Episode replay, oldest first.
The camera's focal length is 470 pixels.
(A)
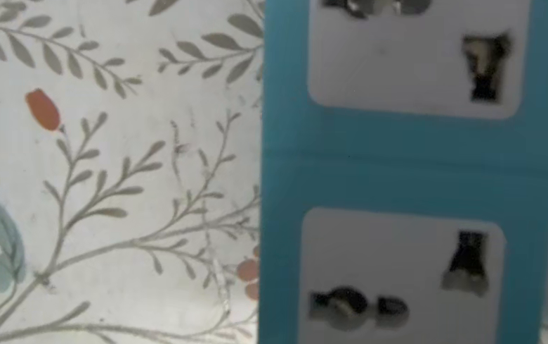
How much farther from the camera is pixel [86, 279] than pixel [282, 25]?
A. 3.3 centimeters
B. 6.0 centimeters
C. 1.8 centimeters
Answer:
B.
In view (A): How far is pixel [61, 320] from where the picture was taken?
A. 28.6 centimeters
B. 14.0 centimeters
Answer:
B.
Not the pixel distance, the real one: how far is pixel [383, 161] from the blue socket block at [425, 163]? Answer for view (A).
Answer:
0.7 centimeters
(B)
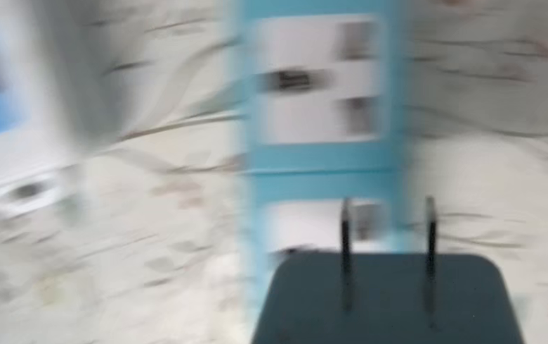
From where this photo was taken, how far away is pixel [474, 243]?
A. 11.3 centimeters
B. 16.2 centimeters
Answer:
B.
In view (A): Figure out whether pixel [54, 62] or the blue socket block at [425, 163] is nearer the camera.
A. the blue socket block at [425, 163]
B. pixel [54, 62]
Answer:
A.
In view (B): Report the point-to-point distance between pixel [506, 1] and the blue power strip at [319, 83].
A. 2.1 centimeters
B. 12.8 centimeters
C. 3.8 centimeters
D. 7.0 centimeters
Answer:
D.
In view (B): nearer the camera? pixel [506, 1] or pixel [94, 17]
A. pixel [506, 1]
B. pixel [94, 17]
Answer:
A.
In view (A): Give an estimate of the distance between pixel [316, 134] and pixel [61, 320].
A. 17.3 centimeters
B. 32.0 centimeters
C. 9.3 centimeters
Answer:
C.
